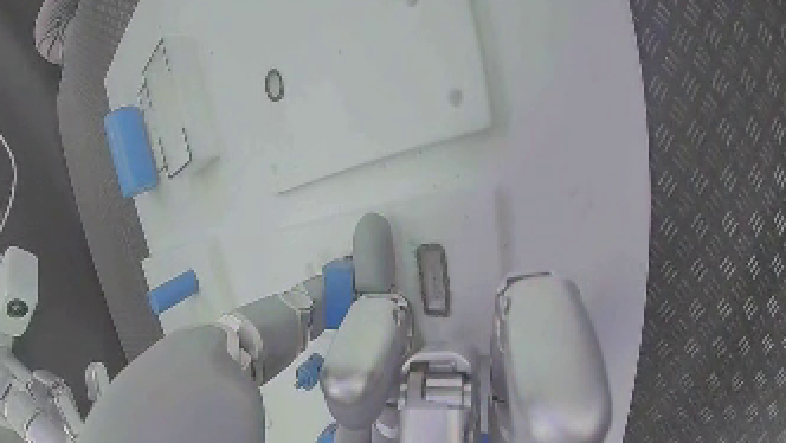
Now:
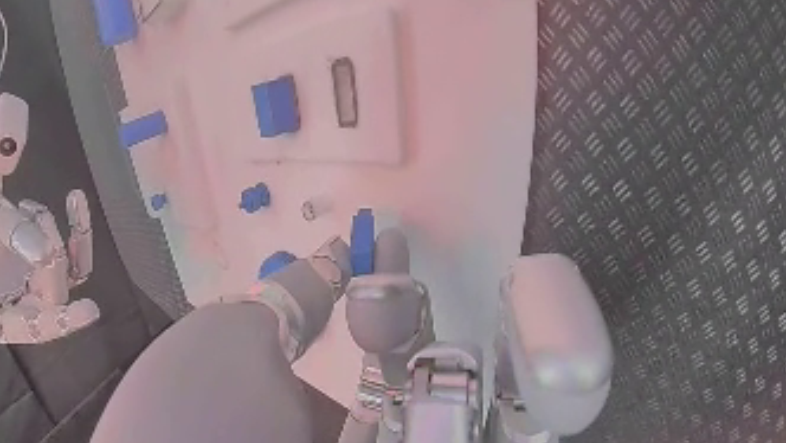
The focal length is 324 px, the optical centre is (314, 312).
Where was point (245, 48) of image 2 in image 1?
[297, 218]
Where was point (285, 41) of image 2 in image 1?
[353, 217]
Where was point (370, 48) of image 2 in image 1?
[465, 233]
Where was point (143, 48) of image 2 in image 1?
[167, 202]
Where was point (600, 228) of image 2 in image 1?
[692, 379]
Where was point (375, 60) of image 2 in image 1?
[472, 246]
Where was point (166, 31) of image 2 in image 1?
[195, 188]
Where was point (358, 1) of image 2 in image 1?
[444, 175]
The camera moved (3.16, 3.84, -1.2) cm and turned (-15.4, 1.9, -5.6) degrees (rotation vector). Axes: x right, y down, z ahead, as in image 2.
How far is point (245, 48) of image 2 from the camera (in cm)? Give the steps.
Match in image 1: (297, 218)
Lens distortion: too large to triangulate
Depth ≈ 15.9 cm
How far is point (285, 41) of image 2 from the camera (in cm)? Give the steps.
Match in image 1: (353, 217)
Lens distortion: too large to triangulate
Depth ≈ 13.6 cm
